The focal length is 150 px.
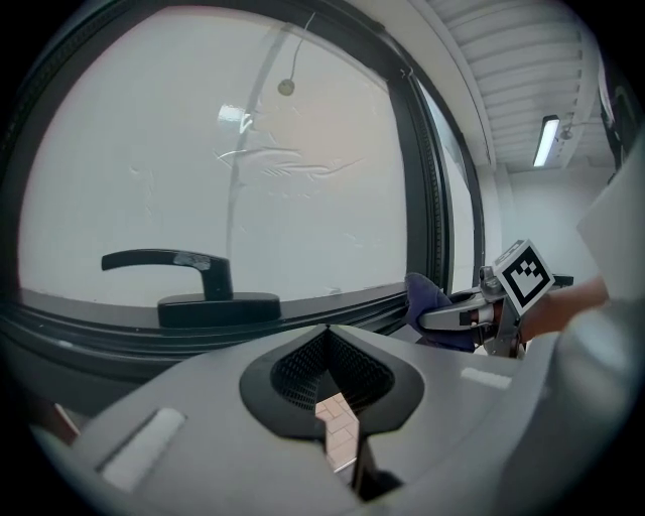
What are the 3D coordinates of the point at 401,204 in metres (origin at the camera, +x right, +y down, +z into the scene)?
(0.195, -0.131, 0.353)

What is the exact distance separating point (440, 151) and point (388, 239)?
322 millimetres

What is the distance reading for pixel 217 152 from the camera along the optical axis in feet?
0.47

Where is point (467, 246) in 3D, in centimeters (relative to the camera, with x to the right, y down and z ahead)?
(109.5, -6.9, 92.0)

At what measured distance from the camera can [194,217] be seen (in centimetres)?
13.6

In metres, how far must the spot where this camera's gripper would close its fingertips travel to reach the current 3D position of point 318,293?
0.12

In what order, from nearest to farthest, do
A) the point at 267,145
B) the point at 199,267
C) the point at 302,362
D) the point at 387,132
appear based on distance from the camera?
the point at 302,362 → the point at 199,267 → the point at 267,145 → the point at 387,132

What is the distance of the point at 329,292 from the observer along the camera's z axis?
237 mm

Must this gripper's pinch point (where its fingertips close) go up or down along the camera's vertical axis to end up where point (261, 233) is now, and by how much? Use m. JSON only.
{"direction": "up", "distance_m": 0.081}

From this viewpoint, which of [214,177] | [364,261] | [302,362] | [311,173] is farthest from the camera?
[364,261]

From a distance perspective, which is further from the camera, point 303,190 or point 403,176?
point 403,176

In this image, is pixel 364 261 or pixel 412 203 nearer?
pixel 364 261

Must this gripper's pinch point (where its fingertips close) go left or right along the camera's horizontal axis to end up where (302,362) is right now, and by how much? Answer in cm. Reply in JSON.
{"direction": "left", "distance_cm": 2.1}

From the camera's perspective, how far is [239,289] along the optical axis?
166 millimetres

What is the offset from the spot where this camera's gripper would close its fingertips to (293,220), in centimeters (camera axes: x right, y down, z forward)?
(-5.1, -10.2, 9.3)

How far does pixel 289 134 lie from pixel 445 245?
1.308ft

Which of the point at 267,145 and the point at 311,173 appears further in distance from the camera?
the point at 311,173

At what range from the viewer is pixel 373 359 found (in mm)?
66

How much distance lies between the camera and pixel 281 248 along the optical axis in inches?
7.66

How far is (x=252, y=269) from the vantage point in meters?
0.17

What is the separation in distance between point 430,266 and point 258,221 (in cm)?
36.6

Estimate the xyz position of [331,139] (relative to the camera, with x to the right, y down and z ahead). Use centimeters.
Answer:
(1.1, -20.8, 23.4)

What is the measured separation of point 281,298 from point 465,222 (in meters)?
1.38

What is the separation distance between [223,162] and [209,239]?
95mm

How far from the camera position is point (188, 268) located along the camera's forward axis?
0.13m

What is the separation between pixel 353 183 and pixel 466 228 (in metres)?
1.24

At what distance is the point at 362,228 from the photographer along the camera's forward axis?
275 mm
